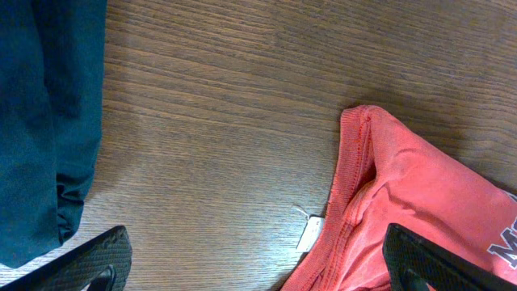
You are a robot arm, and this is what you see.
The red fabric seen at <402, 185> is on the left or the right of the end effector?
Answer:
Right
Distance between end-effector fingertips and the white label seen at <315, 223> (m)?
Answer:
Approx. 0.116 metres
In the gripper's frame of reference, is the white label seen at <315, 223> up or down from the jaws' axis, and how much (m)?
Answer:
0.069 metres down
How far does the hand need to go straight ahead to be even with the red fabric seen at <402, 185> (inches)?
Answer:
Approx. 3.6 inches
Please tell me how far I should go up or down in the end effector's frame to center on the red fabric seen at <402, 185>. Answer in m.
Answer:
0.039 metres down
